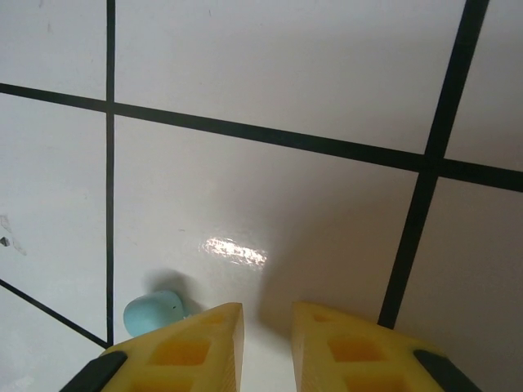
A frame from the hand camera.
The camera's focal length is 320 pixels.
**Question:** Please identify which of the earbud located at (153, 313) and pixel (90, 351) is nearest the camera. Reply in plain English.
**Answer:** the earbud located at (153, 313)

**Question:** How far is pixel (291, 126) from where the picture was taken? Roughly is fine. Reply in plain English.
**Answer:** 82 millimetres, roughly.

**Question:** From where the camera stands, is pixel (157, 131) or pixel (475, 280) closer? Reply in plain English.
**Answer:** Pixel (475, 280), I think.

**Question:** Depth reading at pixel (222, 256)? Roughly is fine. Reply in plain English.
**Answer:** Roughly 100 millimetres from the viewpoint.

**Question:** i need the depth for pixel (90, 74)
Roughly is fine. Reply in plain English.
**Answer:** 110 millimetres.

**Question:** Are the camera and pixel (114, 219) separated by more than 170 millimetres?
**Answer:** No

